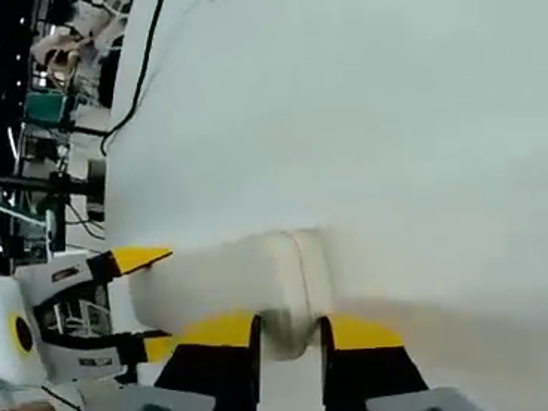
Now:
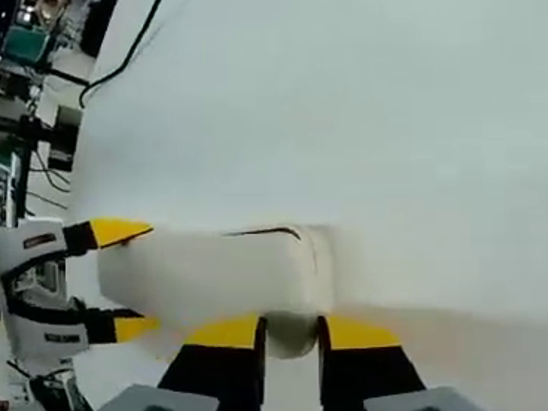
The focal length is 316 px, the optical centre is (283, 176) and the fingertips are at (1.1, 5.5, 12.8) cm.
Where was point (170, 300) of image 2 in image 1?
[188, 314]
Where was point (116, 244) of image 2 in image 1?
[139, 270]
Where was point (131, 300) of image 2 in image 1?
[157, 320]
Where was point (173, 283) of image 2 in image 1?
[190, 299]
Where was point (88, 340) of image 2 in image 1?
[120, 362]
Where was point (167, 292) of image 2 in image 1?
[186, 308]
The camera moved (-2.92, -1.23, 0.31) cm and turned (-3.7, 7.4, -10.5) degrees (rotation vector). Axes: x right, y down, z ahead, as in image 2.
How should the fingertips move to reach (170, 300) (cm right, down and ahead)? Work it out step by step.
Match in image 1: (188, 314)
Lens distortion: significant, but it mostly cancels in the depth
With the camera's turn undone = (188, 314) rotated by (3.7, -7.4, 10.5) degrees = (122, 273)
Parallax in x = 122 − 170 = -48 px
Pixels from centre = 122 − 283 = -161 px
Depth = (focal length × move right − pixels from centre × move ahead) / parallax = (316 × (-2.92) − (-161) × 0.31) / (-48) = (-922.72 − (-49.91)) / (-48) = -872.81 / (-48) = 18.2 cm
Right of the camera ≈ -7.3 cm
Down from the camera ≈ 8.0 cm
From the fingertips = (right, down, depth) − fingertips = (-7.3, 8.0, 18.2) − (1.1, 5.5, 12.8) = (-8.4, 2.5, 5.4) cm
Between the fingers? no
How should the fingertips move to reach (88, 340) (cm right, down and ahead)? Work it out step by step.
Match in image 1: (120, 362)
Lens distortion: significant, but it mostly cancels in the depth
With the camera's turn undone = (120, 362) rotated by (3.7, -7.4, 10.5) degrees = (39, 312)
Parallax in x = 39 − 88 = -49 px
Pixels from centre = 39 − 283 = -244 px
Depth = (focal length × move right − pixels from centre × move ahead) / parallax = (316 × (-2.92) − (-244) × 0.31) / (-49) = (-922.72 − (-75.64)) / (-49) = -847.08 / (-49) = 17.3 cm
Right of the camera ≈ -14.1 cm
Down from the camera ≈ 11.9 cm
From the fingertips = (right, down, depth) − fingertips = (-14.1, 11.9, 17.3) − (1.1, 5.5, 12.8) = (-15.2, 6.4, 4.5) cm
Between the fingers? no
